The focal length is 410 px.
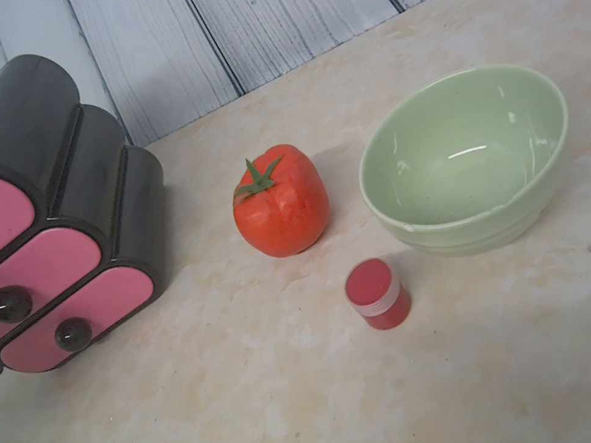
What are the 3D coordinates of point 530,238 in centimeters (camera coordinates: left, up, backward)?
(-14.2, -1.0, -23.6)

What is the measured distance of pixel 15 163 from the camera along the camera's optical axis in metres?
0.335

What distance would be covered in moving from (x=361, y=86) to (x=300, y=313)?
23.5 centimetres

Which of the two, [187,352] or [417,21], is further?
[417,21]

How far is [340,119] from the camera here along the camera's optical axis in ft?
1.359

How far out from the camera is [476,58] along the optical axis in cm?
35.3

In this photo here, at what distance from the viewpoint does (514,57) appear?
1.077ft

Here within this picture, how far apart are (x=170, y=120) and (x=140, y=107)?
44 mm

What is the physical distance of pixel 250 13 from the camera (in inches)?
20.35

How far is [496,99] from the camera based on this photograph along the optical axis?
0.248 metres

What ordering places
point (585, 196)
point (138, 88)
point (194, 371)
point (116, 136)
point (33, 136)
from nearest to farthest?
point (585, 196)
point (194, 371)
point (33, 136)
point (116, 136)
point (138, 88)

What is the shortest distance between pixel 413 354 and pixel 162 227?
319 mm

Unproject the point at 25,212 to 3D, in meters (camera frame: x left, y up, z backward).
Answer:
(0.205, 0.004, -0.336)

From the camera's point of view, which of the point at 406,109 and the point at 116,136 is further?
the point at 116,136

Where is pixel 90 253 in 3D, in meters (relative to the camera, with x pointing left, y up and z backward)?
(0.173, -0.028, -0.365)

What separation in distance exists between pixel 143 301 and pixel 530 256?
0.341 metres

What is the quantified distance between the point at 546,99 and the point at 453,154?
0.068m

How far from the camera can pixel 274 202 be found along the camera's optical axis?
29.9 centimetres

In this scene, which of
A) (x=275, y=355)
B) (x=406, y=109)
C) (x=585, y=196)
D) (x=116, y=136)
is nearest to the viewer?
(x=585, y=196)

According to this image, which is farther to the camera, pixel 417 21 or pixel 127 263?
pixel 417 21

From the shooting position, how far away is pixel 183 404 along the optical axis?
1.042 ft

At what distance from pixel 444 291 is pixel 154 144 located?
0.505 metres

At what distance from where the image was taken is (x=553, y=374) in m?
0.189
